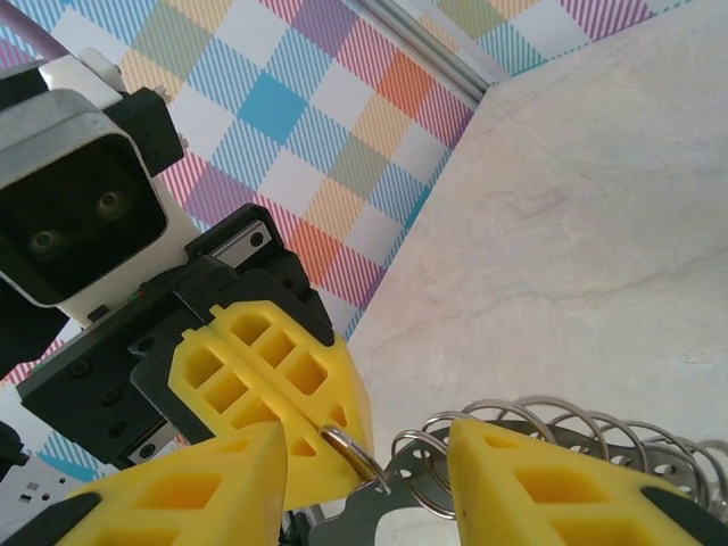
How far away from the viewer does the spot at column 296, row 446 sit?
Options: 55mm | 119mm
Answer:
119mm
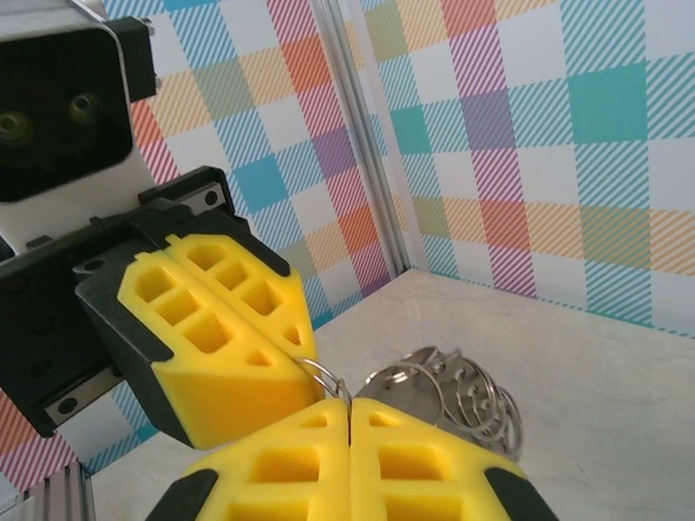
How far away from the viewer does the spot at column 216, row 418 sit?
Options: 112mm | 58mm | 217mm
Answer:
112mm
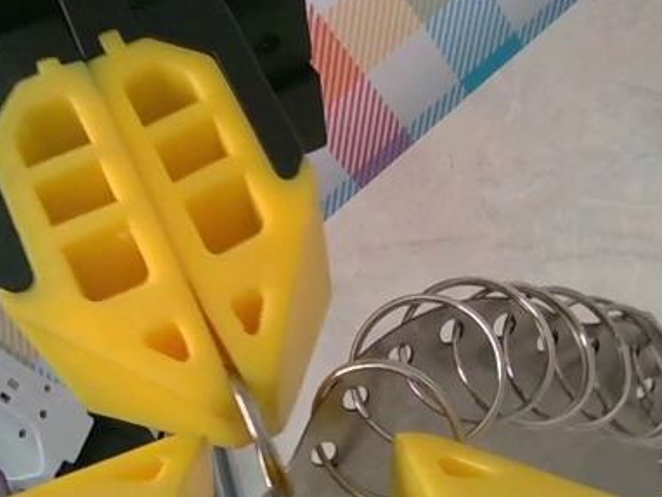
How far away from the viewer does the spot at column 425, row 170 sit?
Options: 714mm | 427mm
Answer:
714mm
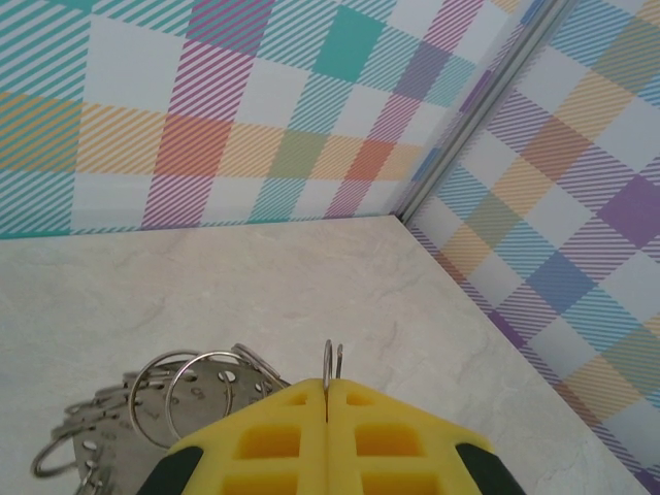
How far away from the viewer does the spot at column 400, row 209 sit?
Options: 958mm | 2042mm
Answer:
958mm
